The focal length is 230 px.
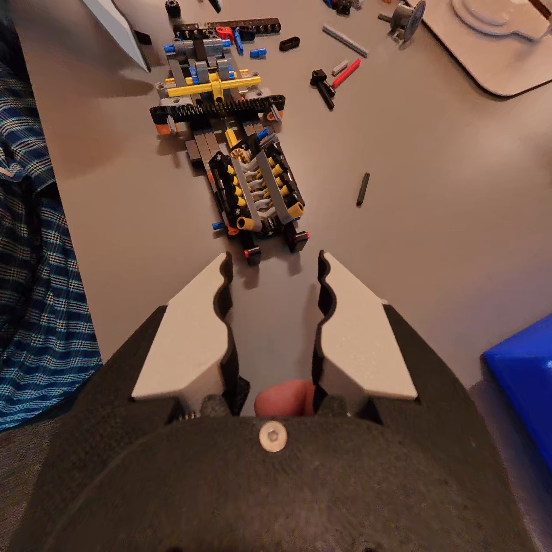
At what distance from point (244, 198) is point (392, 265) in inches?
4.84

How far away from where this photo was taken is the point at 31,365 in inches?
8.82

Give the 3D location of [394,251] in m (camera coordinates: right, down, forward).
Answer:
(0.095, -0.019, 0.185)

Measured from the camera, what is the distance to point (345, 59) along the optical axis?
0.776 feet

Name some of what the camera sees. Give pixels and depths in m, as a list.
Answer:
- blue box (525, 388): 0.132 m
- black axle (362, 189): 0.191 m
- engine block (257, 191): 0.162 m
- pale board (507, 53): 0.265 m
- chassis (218, 89): 0.175 m

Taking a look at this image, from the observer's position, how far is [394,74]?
0.24 meters

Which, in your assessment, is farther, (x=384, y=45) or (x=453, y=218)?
(x=384, y=45)

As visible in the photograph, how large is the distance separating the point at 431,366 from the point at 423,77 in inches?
12.33

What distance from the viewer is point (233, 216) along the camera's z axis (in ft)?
0.49

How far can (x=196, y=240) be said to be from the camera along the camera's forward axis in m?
0.17

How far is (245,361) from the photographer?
151 mm

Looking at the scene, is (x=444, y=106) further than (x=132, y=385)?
Yes

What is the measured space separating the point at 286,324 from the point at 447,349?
12.0 centimetres

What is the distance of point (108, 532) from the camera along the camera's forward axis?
38 mm

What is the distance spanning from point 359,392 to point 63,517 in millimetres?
66

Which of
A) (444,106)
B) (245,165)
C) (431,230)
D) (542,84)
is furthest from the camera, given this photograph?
(542,84)

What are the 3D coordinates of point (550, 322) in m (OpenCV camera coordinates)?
(0.197, 0.033, 0.166)

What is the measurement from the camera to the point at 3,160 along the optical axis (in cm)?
19.8
